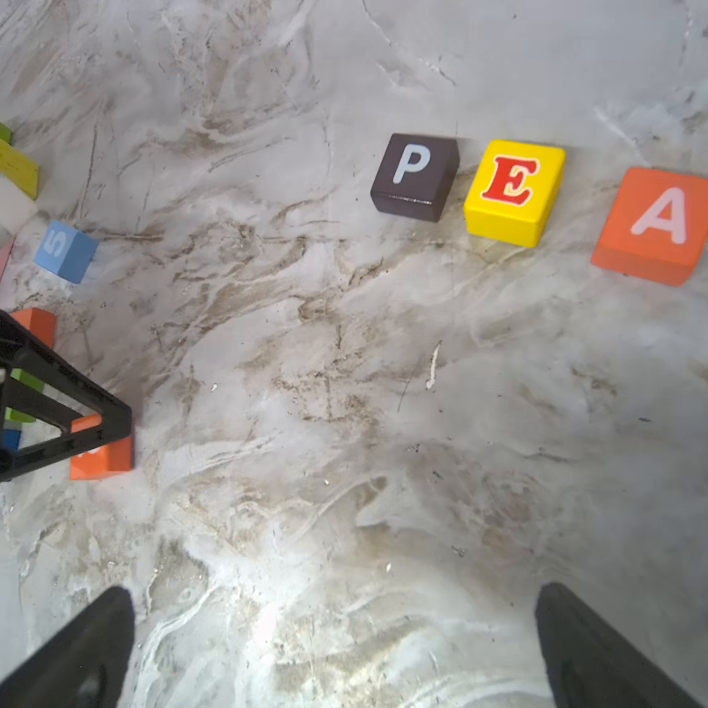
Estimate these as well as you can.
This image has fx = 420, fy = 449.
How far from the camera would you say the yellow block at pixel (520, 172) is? 15.8 cm
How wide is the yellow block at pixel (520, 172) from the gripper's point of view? 3.0 cm
